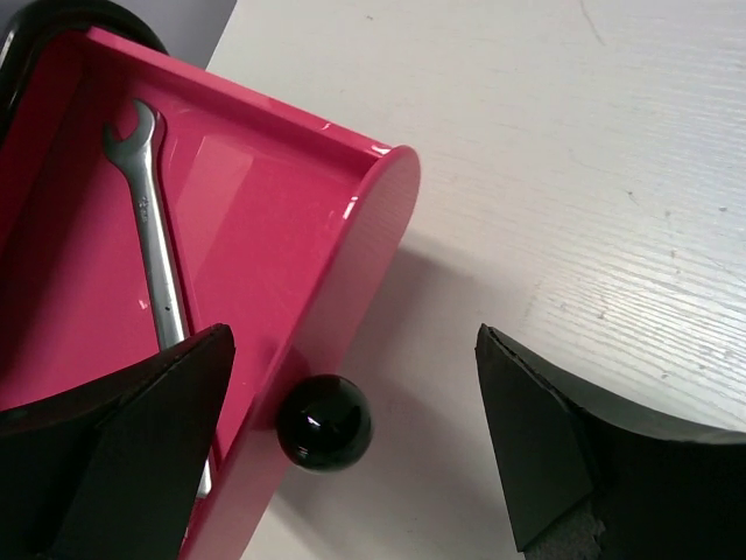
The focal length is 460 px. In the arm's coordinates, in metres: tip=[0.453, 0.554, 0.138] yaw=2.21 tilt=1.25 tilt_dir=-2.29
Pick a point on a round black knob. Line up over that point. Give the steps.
Round black knob: pixel (324, 422)
Going straight down, the gripper lands at: (354, 337)
Error right in the picture ≈ -0.002 m
Error up in the picture ≈ -0.027 m
Picture right, in the arm's axes = (cos(yaw), sin(yaw)) = (cos(2.21), sin(2.21)) = (-0.597, 0.803)
Picture up, in the arm's axes = (-sin(yaw), cos(yaw)) = (-0.803, -0.597)
Move = error right × picture right + error up × picture up = -0.002 × (-0.597, 0.803) + (-0.027) × (-0.803, -0.597) = (0.023, 0.015) m
Goal = tip + move = (0.453, 0.554) + (0.023, 0.015) = (0.476, 0.569) m
Length of the move = √(0.023² + 0.015²) = 0.027 m
Already lined up (within 0.02 m)? 0.027 ≥ 0.02, so no
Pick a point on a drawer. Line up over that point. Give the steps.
Drawer: pixel (293, 210)
Going straight down, the gripper lands at: (354, 337)
Error right in the picture ≈ -0.025 m
Error up in the picture ≈ 0.050 m
Picture right, in the arm's axes = (cos(yaw), sin(yaw)) = (cos(2.21), sin(2.21)) = (-0.597, 0.803)
Picture up, in the arm's axes = (-sin(yaw), cos(yaw)) = (-0.803, -0.597)
Move = error right × picture right + error up × picture up = -0.025 × (-0.597, 0.803) + 0.050 × (-0.803, -0.597) = (-0.025, -0.050) m
Goal = tip + move = (0.453, 0.554) + (-0.025, -0.050) = (0.428, 0.504) m
Length of the move = √((-0.025)² + (-0.050)²) = 0.056 m
Already lined up (within 0.02 m)? 0.056 ≥ 0.02, so no
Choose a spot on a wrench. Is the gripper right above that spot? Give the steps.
Wrench: pixel (157, 268)
Going straight down, the gripper lands at: (354, 337)
Error right in the picture ≈ -0.085 m
Error up in the picture ≈ 0.033 m
Picture right, in the arm's axes = (cos(yaw), sin(yaw)) = (cos(2.21), sin(2.21)) = (-0.597, 0.803)
Picture up, in the arm's axes = (-sin(yaw), cos(yaw)) = (-0.803, -0.597)
Move = error right × picture right + error up × picture up = -0.085 × (-0.597, 0.803) + 0.033 × (-0.803, -0.597) = (0.024, -0.088) m
Goal = tip + move = (0.453, 0.554) + (0.024, -0.088) = (0.477, 0.466) m
Length of the move = √(0.024² + (-0.088)²) = 0.091 m
Lined up (within 0.02 m)? 0.091 ≥ 0.02, so no
